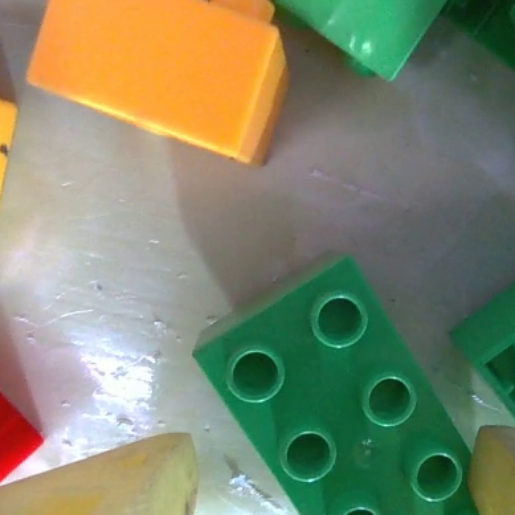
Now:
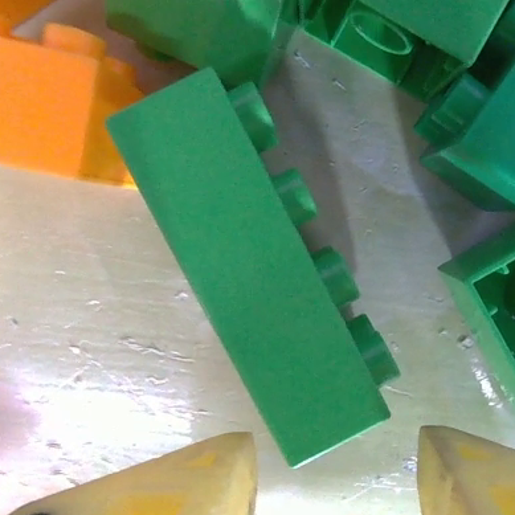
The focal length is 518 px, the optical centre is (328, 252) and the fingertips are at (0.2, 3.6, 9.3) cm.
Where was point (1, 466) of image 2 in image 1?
[68, 436]
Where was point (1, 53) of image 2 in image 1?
[169, 6]
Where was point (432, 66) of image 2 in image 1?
out of view
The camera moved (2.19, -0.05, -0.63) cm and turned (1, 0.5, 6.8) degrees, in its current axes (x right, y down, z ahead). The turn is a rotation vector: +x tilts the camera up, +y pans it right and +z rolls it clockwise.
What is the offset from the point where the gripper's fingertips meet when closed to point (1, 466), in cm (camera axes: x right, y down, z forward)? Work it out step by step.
Match in image 1: (68, 436)
Lens distortion: small
With the camera's turn undone = (68, 436) rotated by (-1, -0.5, -6.8) degrees = (85, 477)
Shift in x = 85 - 1 = 84 px
Pixels from centre = 85 - 328 = -243 px
Depth = (focal length * move right - pixels from centre * move ahead) / shift = (518 * 2.19 - (-243) * (-0.63)) / 84 = (1134.42 - 153.09) / 84 = 981.33 / 84 = 11.7 cm
Right of the camera = (x - centre x) * depth / focal length = (1 - 328) * 11.7 / 518 = -7.4 cm
Down from the camera = (y - centre y) * depth / focal length = (466 - 252) * 11.7 / 518 = 4.8 cm
From the fingertips = (right, down, depth) - fingertips = (-7.4, 4.8, 11.7) - (0.2, 3.6, 9.3) = (-7.6, 1.2, 2.4) cm
If I closed now, would that point be between the fingertips? no
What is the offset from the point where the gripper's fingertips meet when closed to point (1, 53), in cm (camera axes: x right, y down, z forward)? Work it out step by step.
Match in image 1: (169, 6)
Lens distortion: small
With the camera's turn undone = (169, 6) rotated by (-1, -0.5, -6.8) degrees = (138, 37)
Shift in x = 138 - 1 = 137 px
Pixels from centre = 138 - 328 = -190 px
Depth = (focal length * move right - pixels from centre * move ahead) / shift = (518 * 2.19 - (-190) * (-0.63)) / 137 = (1134.42 - 119.7) / 137 = 1014.72 / 137 = 7.4 cm
Right of the camera = (x - centre x) * depth / focal length = (1 - 328) * 7.4 / 518 = -4.7 cm
Down from the camera = (y - centre y) * depth / focal length = (53 - 252) * 7.4 / 518 = -2.8 cm
From the fingertips = (right, down, depth) - fingertips = (-4.7, -2.8, 7.4) - (0.2, 3.6, 9.3) = (-4.9, -6.4, -1.9) cm
If I closed now, would that point be between the fingertips? no
